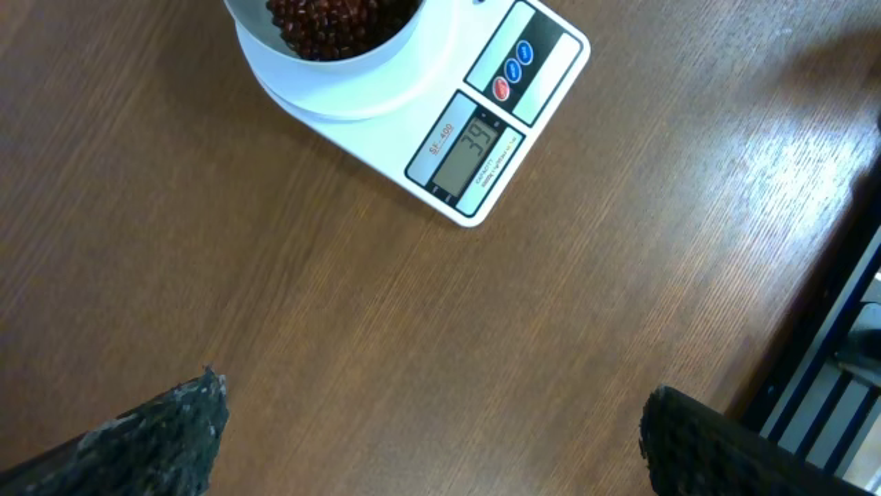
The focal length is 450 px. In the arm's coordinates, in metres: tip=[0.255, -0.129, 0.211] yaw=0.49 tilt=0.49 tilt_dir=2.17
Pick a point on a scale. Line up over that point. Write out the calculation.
Scale: pixel (438, 116)
Going straight down, the gripper lands at: (458, 305)
Gap right in the picture ≈ -0.013 m
Gap up in the picture ≈ 0.126 m
Picture right, in the arm's axes = (cos(yaw), sin(yaw)) = (cos(0.49), sin(0.49)) = (0.882, 0.471)
Picture up, in the arm's axes = (-sin(yaw), cos(yaw)) = (-0.471, 0.882)
Move = gap right × picture right + gap up × picture up = -0.013 × (0.882, 0.471) + 0.126 × (-0.471, 0.882) = (-0.071, 0.105) m
Target = tip + move = (0.255, -0.129) + (-0.071, 0.105) = (0.184, -0.024) m
Distance to move = √((-0.071)² + 0.105²) = 0.127 m
Already lined up (within 0.02 m)? 0.127 ≥ 0.02, so no
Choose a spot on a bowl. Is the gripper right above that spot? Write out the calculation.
Bowl: pixel (372, 59)
Going straight down, the gripper lands at: (458, 305)
Gap right in the picture ≈ -0.047 m
Gap up in the picture ≈ 0.142 m
Picture right, in the arm's axes = (cos(yaw), sin(yaw)) = (cos(0.49), sin(0.49)) = (0.882, 0.471)
Picture up, in the arm's axes = (-sin(yaw), cos(yaw)) = (-0.471, 0.882)
Move = gap right × picture right + gap up × picture up = -0.047 × (0.882, 0.471) + 0.142 × (-0.471, 0.882) = (-0.108, 0.103) m
Target = tip + move = (0.255, -0.129) + (-0.108, 0.103) = (0.147, -0.026) m
Distance to move = √((-0.108)² + 0.103²) = 0.149 m
Lined up (within 0.02 m)? 0.149 ≥ 0.02, so no
